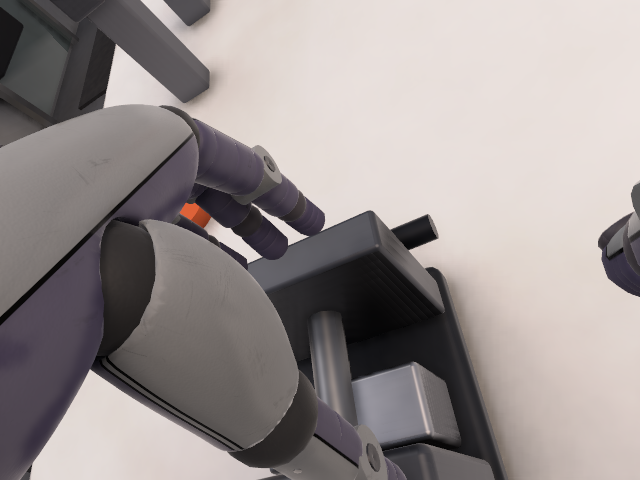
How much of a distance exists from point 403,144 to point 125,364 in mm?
373

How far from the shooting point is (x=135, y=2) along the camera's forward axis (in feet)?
1.81

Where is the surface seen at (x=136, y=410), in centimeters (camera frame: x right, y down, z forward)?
(-17.7, 16.5, 44.7)

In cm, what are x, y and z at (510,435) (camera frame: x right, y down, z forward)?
(11.4, 11.7, 27.8)

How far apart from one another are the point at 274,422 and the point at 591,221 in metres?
0.29

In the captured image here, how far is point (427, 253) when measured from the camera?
359 millimetres

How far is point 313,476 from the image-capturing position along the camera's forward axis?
0.380ft

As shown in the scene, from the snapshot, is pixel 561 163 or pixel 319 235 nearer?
pixel 319 235

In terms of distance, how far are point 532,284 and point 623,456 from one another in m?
0.11

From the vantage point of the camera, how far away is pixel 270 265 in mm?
256

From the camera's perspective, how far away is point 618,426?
25.4 cm

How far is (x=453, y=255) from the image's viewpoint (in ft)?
1.14

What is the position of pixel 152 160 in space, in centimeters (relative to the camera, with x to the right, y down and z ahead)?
(-3.6, -1.7, 9.8)

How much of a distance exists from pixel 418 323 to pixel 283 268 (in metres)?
0.11

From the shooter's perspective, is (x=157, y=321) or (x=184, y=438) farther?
(x=184, y=438)

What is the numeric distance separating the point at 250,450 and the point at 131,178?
0.06 meters

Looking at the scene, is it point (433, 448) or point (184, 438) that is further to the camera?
point (184, 438)

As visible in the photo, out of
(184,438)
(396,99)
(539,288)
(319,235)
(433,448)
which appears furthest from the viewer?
(396,99)

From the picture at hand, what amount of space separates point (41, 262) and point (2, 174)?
0.02m

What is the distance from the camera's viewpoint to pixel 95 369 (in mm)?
82

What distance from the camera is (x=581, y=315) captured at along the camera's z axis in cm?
28.6

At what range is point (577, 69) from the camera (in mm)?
361

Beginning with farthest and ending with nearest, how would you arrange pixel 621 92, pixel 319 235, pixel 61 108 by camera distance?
pixel 61 108, pixel 621 92, pixel 319 235
